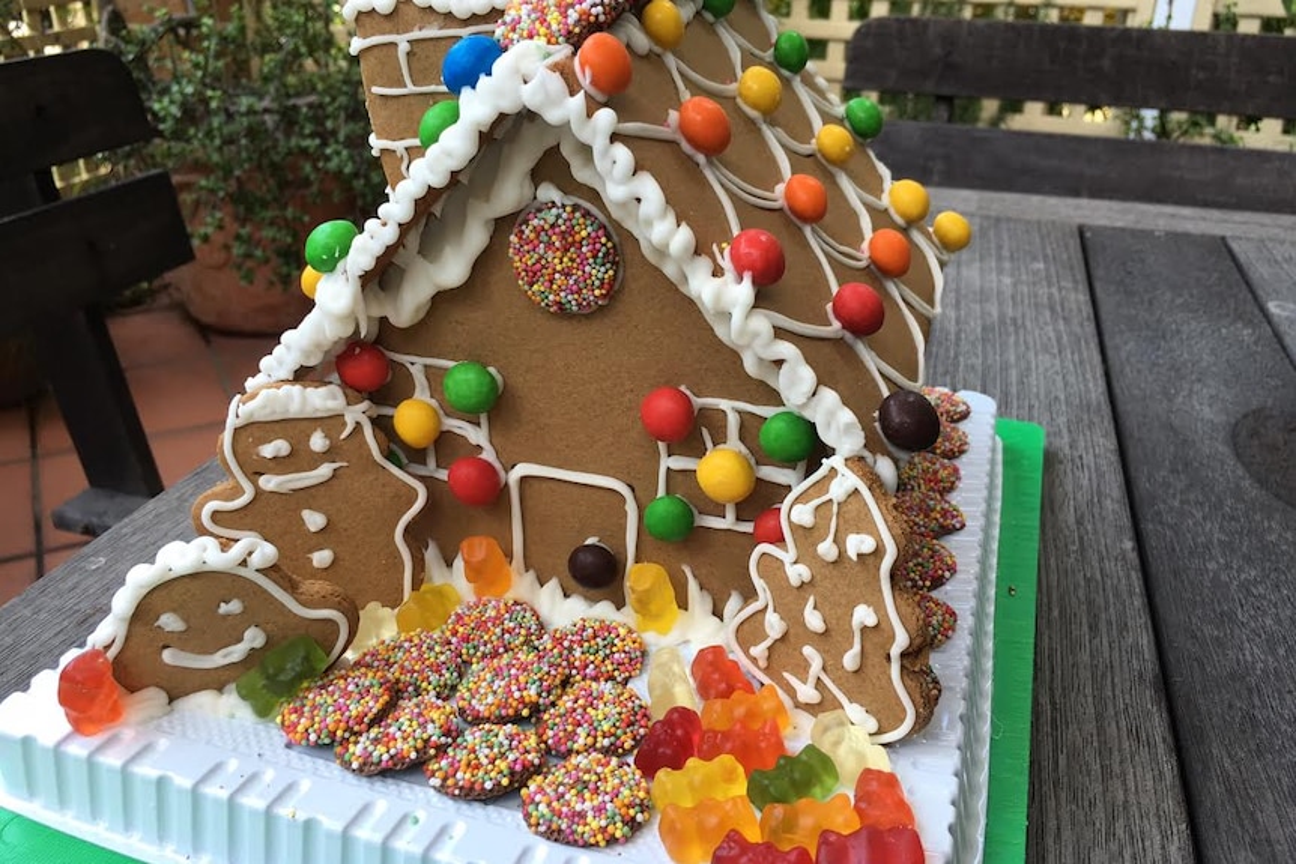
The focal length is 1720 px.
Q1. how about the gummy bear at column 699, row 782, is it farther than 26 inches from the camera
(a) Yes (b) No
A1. (b)

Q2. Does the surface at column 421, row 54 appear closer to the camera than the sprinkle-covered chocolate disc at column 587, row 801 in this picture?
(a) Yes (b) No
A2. (b)

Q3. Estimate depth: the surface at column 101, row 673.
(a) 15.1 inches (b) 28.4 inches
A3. (a)

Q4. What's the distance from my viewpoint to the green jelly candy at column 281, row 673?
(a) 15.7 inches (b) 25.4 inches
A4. (a)

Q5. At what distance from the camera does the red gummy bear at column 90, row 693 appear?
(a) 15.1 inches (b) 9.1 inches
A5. (a)

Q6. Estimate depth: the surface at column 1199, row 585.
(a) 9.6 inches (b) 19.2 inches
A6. (b)

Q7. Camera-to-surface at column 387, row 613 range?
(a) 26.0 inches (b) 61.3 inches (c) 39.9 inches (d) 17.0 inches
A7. (d)

